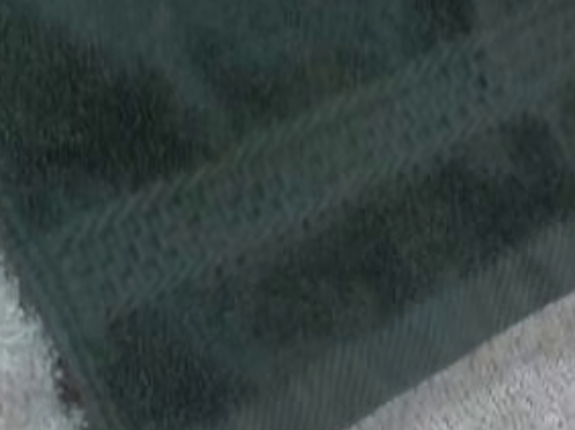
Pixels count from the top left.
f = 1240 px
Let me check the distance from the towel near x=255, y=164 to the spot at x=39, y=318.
It comes to 2.4 in.
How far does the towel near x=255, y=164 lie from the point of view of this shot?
About 11.2 in.
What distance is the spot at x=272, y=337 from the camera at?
I'd say 10.9 in.
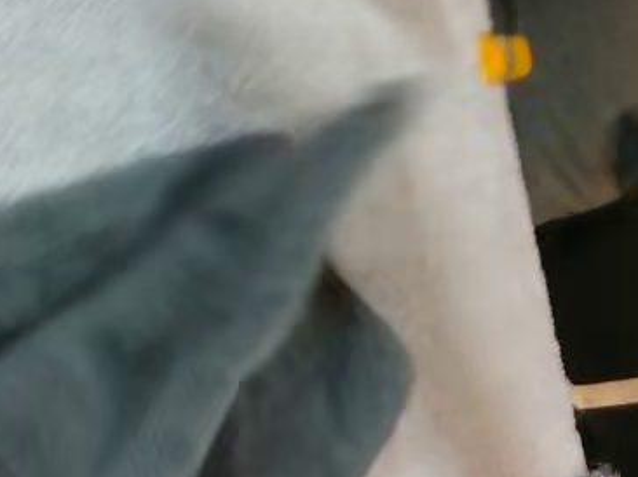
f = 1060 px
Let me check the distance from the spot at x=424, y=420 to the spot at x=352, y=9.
It comes to 6.5 in.
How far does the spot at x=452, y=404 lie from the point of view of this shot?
About 16.8 in.
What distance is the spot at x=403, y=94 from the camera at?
I'd say 18.0 in.
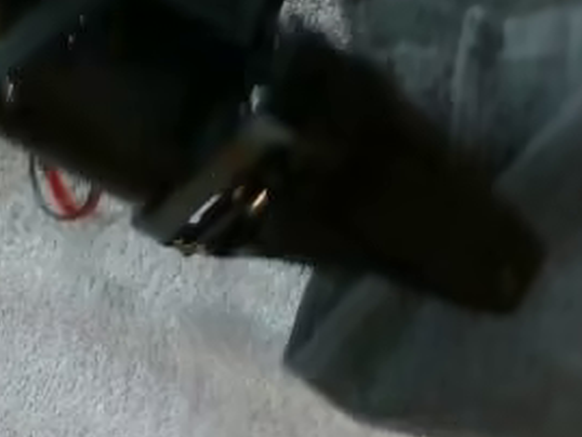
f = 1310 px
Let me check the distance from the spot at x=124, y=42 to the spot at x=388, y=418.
It comes to 6.4 in.
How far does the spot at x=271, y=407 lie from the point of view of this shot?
About 15.6 in.
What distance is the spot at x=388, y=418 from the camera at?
I'd say 14.4 in.
